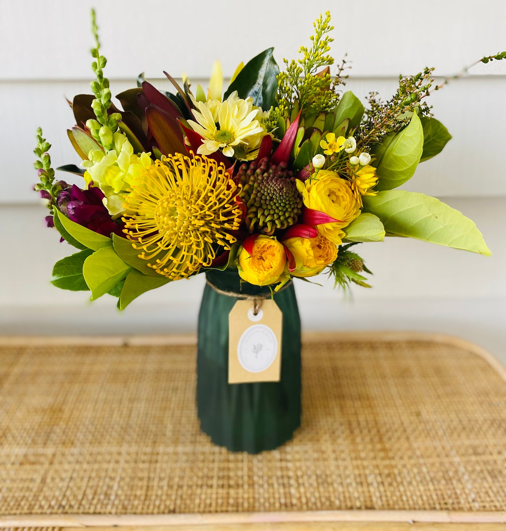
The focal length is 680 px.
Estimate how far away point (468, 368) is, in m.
0.819
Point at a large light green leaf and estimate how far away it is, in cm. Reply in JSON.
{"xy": [424, 220], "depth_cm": 52.6}
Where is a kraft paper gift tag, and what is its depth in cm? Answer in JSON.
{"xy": [255, 342], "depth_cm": 62.8}
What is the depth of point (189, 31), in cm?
72.3
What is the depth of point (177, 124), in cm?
54.0
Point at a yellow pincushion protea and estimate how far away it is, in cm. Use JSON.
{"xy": [181, 214], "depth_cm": 51.1}
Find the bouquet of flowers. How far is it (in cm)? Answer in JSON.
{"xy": [244, 175], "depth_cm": 52.3}
